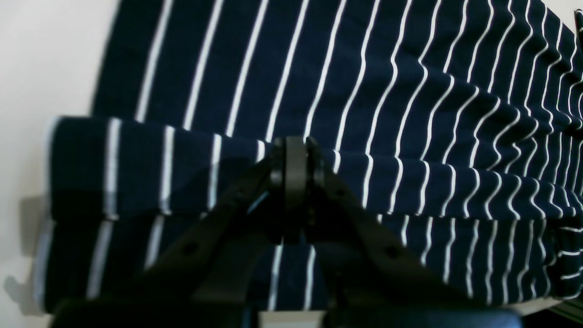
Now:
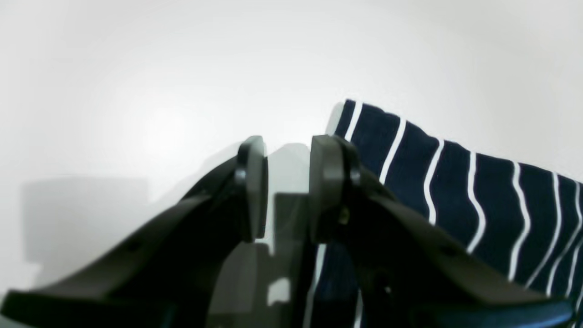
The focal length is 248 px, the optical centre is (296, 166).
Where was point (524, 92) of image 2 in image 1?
out of view
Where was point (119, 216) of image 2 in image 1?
out of view
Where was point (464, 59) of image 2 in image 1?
out of view
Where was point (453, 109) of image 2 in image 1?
out of view
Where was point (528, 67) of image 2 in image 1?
out of view
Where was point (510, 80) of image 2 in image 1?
out of view
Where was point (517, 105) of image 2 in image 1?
out of view
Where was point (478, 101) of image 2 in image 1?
out of view
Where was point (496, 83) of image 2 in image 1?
out of view
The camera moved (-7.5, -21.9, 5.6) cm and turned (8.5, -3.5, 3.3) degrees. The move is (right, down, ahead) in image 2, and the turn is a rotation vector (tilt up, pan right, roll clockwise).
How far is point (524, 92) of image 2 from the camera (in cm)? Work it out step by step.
In image 1: out of view, so can't triangulate
Depth: about 18.7 cm
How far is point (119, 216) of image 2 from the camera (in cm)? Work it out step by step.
In image 1: out of view, so can't triangulate
Depth: about 11.7 cm
